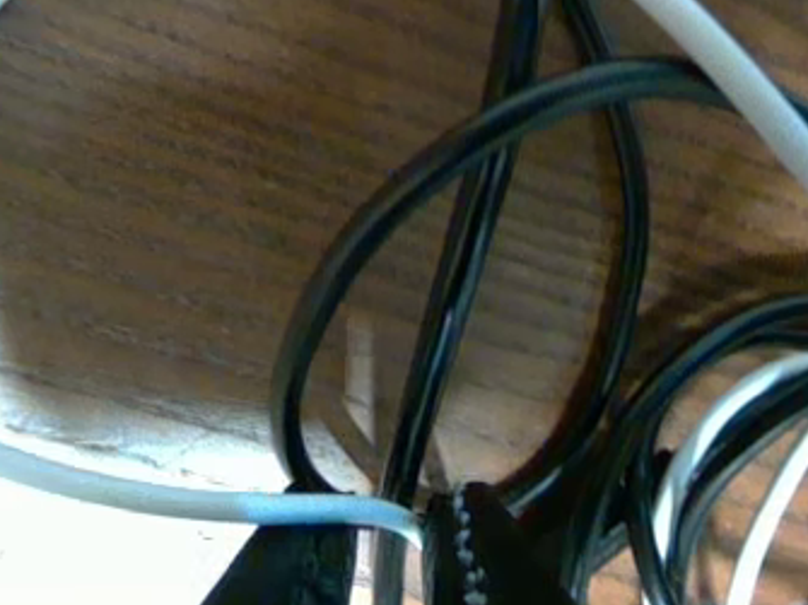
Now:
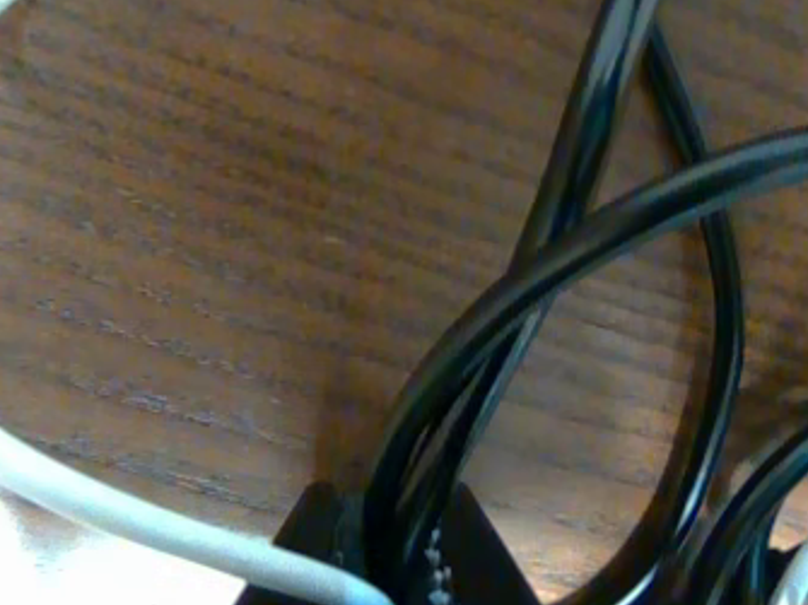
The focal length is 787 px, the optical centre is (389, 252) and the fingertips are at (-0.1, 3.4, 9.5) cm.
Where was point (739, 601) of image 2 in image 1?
[629, 497]
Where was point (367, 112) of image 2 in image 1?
[298, 69]
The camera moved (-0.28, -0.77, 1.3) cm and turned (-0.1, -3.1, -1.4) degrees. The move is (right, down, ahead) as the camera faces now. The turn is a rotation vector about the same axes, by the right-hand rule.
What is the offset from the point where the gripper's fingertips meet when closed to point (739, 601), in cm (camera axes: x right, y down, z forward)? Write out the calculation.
Same point in image 1: (629, 497)
Lens distortion: small
With the camera's turn undone = (629, 497) rotated by (0.1, 3.1, 1.4) degrees = (670, 506)
Disparity in y = 506 - 601 = -95 px
Pixels from centre = 506 - 252 = 254 px
Depth = (focal length * move down - pixels from centre * move ahead) / disparity = (787 * (-0.77) - 254 * 1.3) / (-95) = (-605.99 - 330.2) / (-95) = -936.19 / (-95) = 9.9 cm
Right of the camera = (x - centre x) * depth / focal length = (739 - 389) * 9.9 / 787 = 4.4 cm
Down from the camera = (y - centre y) * depth / focal length = (601 - 252) * 9.9 / 787 = 4.4 cm
From the fingertips = (right, down, depth) - fingertips = (4.4, 4.4, 9.9) - (-0.1, 3.4, 9.5) = (4.5, 1.0, 0.4) cm
Between the fingers? maybe
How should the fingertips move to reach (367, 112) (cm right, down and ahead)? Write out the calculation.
Same point in image 1: (298, 69)
Lens distortion: small
With the camera's turn undone = (298, 69) rotated by (0.1, 3.1, 1.4) degrees = (345, 67)
Disparity in y = 67 - 112 = -45 px
Pixels from centre = 67 - 252 = -185 px
Depth = (focal length * move down - pixels from centre * move ahead) / disparity = (787 * (-0.77) - (-185) * 1.3) / (-45) = (-605.99 - (-240.5)) / (-45) = -365.49 / (-45) = 8.1 cm
Right of the camera = (x - centre x) * depth / focal length = (367 - 389) * 8.1 / 787 = -0.2 cm
Down from the camera = (y - centre y) * depth / focal length = (112 - 252) * 8.1 / 787 = -1.4 cm
From the fingertips = (right, down, depth) - fingertips = (-0.2, -1.4, 8.1) - (-0.1, 3.4, 9.5) = (-0.1, -4.8, -1.4) cm
Between the fingers? no
